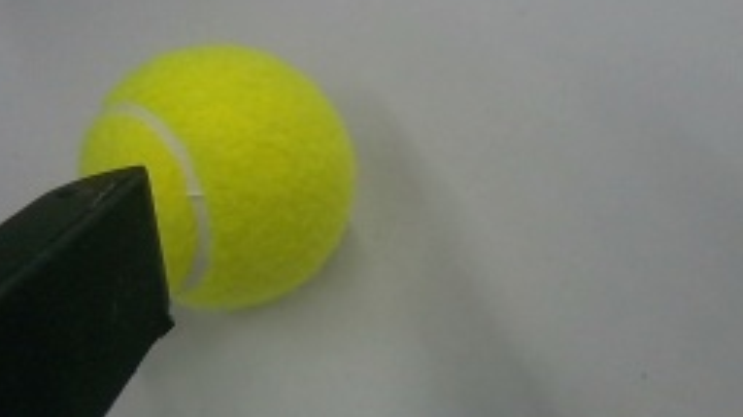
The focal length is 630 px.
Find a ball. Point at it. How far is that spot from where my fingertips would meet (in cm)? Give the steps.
Where the fingertips would meet: pixel (479, 246), depth ≈ 11.2 cm
Ball: pixel (228, 170), depth ≈ 13.5 cm
Ahead = object depth - fingertip depth = 13.5 - 11.2 = 2.3 cm
Right of the fingertips ≈ -5.2 cm
Down from the fingertips ≈ -1.5 cm
Distance = sqrt(ahead^2 + right^2 + down^2) = sqrt(2.3^2 + (-5.2)^2 + (-1.5)^2) = 5.9 cm
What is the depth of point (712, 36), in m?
0.230
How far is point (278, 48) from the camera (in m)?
0.232
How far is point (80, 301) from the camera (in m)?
0.072
